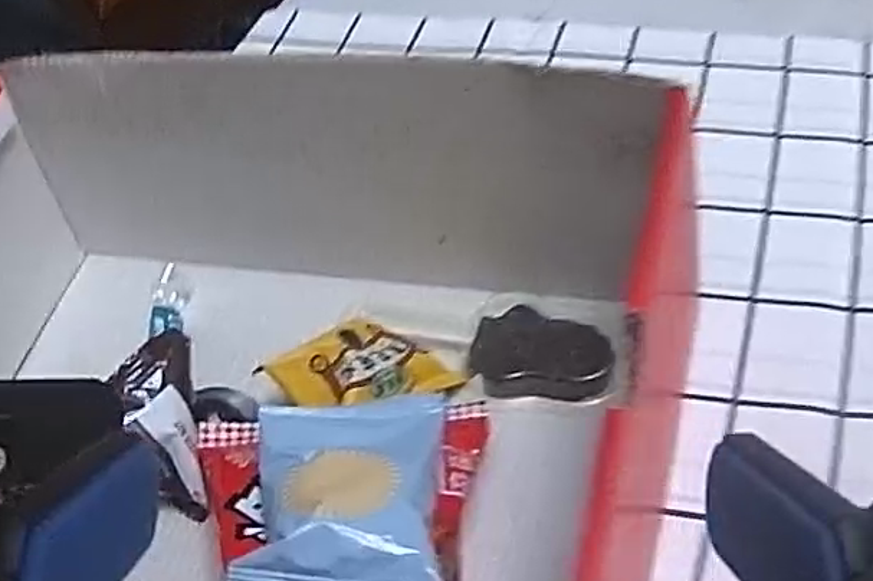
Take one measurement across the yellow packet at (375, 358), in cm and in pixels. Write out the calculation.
Physical size ≈ 7.0 cm
Endpoints: (259, 371), (443, 351)
Apparent size = √((443 − 259)² + (371 − 351)²) = 185 px
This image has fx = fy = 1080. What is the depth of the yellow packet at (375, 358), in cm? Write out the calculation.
Depth = focal length × physical size / apparent size = 1080 × 7.0 / 185 = 40.9 cm
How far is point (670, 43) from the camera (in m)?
0.53
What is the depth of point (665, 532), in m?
0.34
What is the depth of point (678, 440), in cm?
36.3
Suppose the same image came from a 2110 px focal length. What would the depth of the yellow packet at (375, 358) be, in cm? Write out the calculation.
Depth = focal length × physical size / apparent size = 2110 × 7.0 / 185 = 79.8 cm
